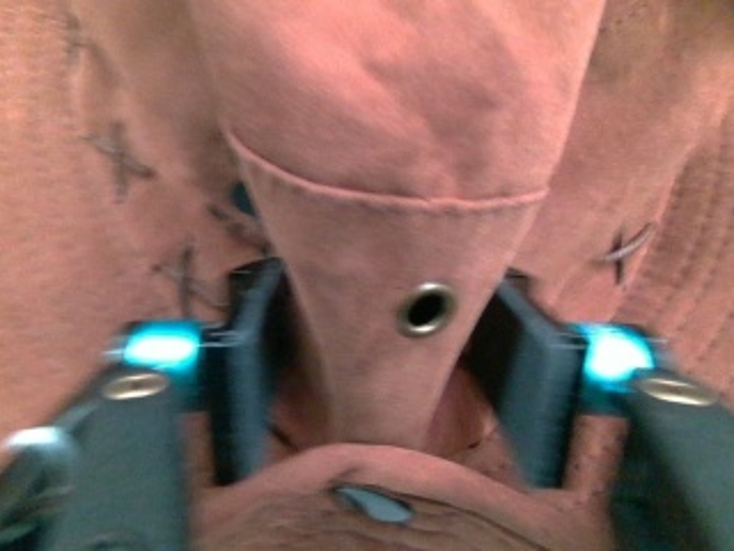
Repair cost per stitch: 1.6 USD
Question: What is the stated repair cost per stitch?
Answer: 1.6 USD per stitch

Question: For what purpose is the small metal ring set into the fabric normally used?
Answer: It normally reinforces a hole in the fabric, for example to allow ventilation.

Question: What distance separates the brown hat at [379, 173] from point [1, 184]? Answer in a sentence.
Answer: It comes to 0.126 m.

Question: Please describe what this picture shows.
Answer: The picture shows a close view of a pinkish-brown fabric item with a metal eyelet and cross-shaped stitches, with a fold of it positioned between two dark gripper fingers bearing bright cyan lights.

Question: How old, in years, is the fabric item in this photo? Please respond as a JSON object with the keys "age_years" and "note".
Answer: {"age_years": null, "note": "The age of the fabric item cannot be determined from the photo."}

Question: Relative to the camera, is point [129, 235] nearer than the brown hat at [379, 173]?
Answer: no

